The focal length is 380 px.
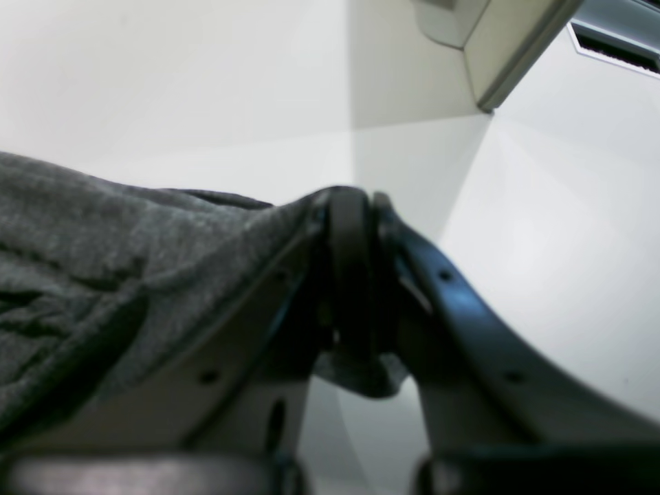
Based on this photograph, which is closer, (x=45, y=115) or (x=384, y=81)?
(x=45, y=115)

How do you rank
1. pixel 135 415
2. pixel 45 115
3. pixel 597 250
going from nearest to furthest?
pixel 135 415
pixel 45 115
pixel 597 250

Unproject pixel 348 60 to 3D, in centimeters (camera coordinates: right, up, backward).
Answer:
(2.1, 19.9, -40.2)

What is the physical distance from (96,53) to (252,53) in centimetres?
12.8

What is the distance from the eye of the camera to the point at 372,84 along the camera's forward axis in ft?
1.302

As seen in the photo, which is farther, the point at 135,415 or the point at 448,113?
the point at 448,113

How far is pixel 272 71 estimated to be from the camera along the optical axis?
0.366 meters

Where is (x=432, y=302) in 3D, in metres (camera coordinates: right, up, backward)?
(0.021, -0.011, -0.074)

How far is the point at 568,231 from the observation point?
378 millimetres

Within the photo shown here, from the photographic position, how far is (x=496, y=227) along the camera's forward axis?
352 mm

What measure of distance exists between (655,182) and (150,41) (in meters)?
0.614

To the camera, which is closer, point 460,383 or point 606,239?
point 460,383

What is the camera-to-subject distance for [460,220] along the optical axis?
345 millimetres

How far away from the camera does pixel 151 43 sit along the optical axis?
1.122 ft

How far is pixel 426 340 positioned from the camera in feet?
0.254

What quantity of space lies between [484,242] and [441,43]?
28.4 centimetres

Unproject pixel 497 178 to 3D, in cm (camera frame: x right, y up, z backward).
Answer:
(17.8, 7.3, -38.4)

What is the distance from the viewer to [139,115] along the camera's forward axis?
30.7 cm

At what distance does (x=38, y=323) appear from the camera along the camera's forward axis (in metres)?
0.205

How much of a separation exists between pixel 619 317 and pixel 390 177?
0.864 feet

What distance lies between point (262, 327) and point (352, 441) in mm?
204

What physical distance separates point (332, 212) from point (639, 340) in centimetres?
39.1

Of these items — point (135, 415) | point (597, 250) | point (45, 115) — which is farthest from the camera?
point (597, 250)
